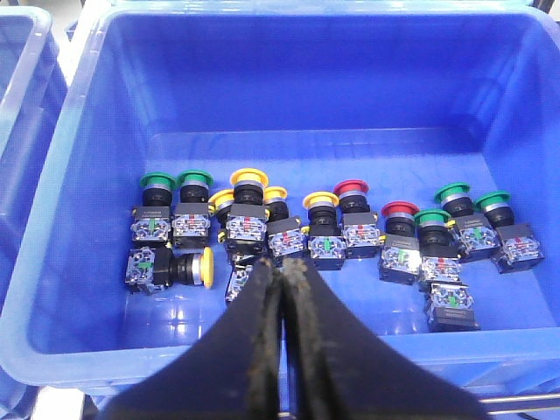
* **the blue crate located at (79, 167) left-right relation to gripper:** left
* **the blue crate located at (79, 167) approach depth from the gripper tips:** 19.6 centimetres
